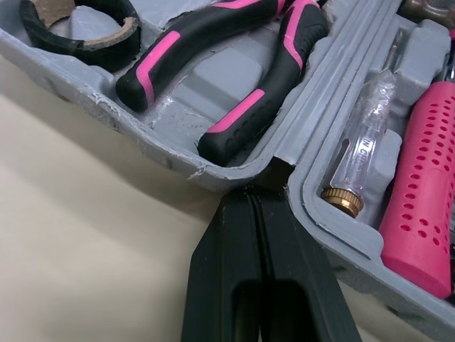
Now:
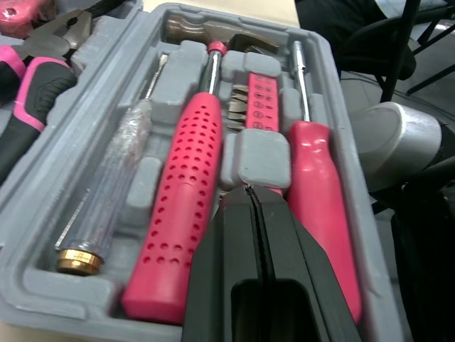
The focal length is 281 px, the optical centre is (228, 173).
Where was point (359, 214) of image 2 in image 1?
out of view
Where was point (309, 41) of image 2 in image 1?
out of view
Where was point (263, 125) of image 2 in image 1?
out of view
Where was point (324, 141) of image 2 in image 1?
out of view
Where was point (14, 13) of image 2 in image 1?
out of view
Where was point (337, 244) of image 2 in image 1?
out of view
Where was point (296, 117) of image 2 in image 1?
out of view
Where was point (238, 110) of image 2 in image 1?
out of view
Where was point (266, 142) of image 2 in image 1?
out of view
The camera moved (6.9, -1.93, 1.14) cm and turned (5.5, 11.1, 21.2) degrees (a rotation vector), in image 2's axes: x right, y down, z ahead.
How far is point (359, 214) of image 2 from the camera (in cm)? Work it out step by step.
Same point in image 1: out of view, so can't triangulate
Depth ~ 10.9 cm
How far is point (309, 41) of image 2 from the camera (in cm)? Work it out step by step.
Same point in image 1: out of view, so can't triangulate
Depth ~ 19.2 cm
